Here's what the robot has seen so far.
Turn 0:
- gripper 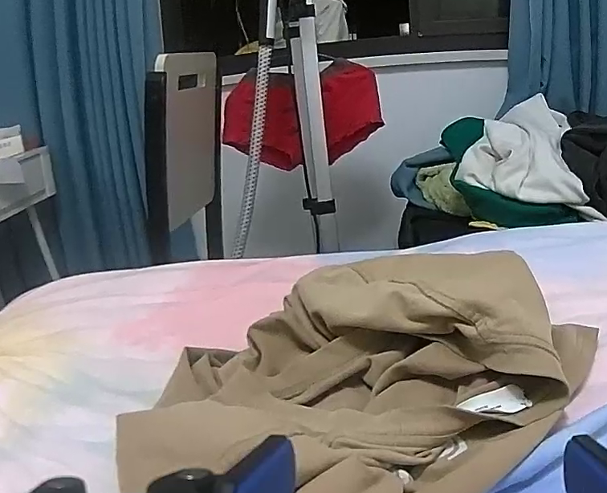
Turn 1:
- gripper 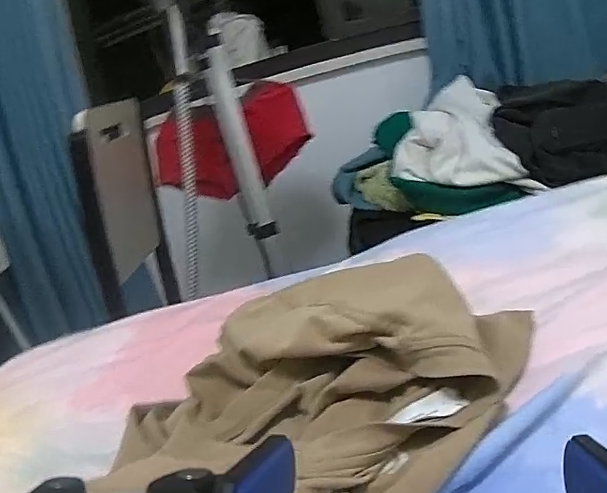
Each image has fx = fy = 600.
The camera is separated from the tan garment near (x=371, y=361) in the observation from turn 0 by 1.3 ft.
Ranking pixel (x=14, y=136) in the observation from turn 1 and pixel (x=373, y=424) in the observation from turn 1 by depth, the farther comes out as pixel (x=14, y=136) in the observation from turn 1.
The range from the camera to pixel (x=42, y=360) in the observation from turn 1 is 2.3 ft.
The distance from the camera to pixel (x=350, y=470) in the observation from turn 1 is 1.1 ft.
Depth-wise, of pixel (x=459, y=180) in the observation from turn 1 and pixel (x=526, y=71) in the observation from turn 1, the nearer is pixel (x=459, y=180) in the observation from turn 1.
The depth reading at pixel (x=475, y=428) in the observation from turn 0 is 1.1 ft.
